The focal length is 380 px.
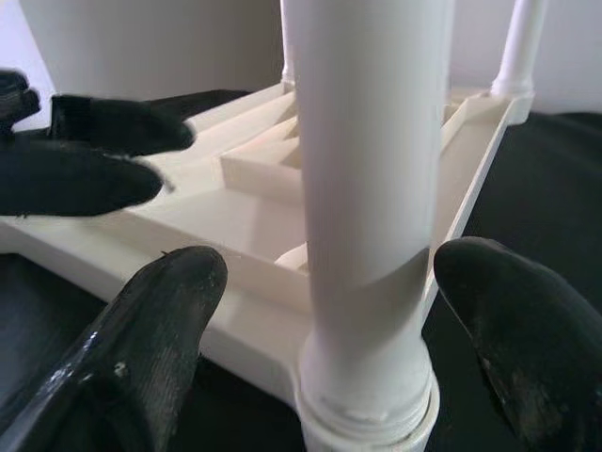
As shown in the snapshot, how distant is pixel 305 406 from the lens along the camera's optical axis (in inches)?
4.43

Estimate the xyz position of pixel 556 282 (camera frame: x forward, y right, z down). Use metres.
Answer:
(0.070, 0.047, 0.011)

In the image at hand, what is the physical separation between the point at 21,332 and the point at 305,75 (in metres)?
0.233

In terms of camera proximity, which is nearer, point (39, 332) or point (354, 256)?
point (354, 256)

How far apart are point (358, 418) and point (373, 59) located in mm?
91

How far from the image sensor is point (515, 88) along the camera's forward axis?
0.464 meters

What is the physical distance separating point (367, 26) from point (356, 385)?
3.41 inches

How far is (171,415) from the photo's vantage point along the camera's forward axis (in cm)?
6.6

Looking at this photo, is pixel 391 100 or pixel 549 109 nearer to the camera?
pixel 391 100

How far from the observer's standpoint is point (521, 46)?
448mm

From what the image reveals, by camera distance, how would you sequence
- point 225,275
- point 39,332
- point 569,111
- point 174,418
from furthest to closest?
point 569,111 → point 39,332 → point 225,275 → point 174,418

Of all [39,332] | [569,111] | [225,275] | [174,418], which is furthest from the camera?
[569,111]

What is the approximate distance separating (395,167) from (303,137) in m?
0.021

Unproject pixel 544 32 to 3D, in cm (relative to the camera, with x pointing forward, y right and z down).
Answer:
(44.1, 28.1, -21.9)

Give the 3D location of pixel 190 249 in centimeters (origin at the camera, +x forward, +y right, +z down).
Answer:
(9.1, -2.7, 0.7)

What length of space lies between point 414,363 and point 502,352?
0.040m

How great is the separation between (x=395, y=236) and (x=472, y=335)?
0.027m

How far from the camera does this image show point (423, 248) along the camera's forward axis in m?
0.093

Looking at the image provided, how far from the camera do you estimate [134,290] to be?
7.0cm

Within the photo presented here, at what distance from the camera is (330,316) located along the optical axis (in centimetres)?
9.8

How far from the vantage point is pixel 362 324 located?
0.095m

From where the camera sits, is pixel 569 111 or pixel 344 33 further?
pixel 569 111

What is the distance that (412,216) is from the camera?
0.087 m
